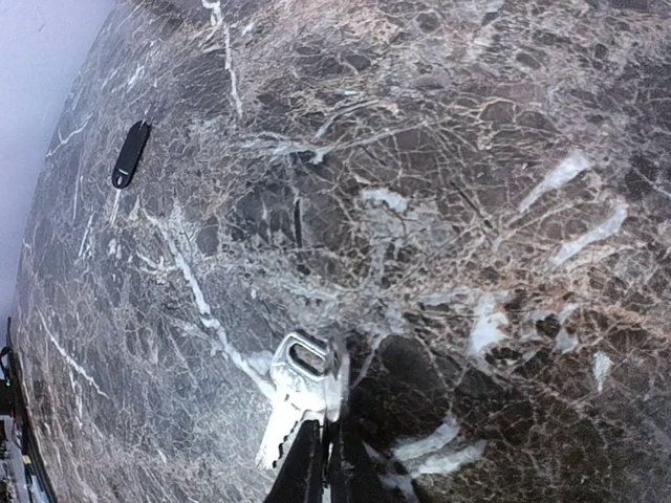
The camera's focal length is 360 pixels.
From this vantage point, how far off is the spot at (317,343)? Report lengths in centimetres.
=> 10.7 cm.
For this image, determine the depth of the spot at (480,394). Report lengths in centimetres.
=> 7.8 cm.
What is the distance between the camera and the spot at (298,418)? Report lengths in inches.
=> 4.2 in.
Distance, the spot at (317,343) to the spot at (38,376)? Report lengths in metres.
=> 0.420 m.
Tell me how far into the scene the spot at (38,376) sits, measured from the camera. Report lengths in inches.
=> 12.5 in.
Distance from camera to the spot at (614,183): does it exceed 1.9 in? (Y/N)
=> Y.
